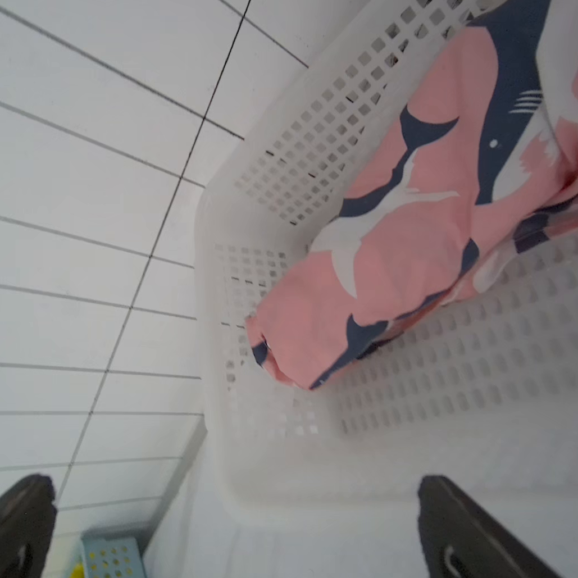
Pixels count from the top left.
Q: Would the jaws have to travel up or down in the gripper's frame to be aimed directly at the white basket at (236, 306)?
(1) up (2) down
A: (2)
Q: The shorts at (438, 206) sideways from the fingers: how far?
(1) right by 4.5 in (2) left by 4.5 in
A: (1)
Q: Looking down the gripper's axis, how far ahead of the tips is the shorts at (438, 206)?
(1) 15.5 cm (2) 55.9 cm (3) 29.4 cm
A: (1)
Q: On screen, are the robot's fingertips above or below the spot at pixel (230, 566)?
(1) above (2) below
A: (1)
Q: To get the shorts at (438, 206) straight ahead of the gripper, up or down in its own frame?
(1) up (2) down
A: (1)
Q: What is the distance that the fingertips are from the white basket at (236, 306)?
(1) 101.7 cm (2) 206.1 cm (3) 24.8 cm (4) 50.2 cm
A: (3)
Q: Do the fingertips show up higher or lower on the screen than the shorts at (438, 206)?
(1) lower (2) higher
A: (1)
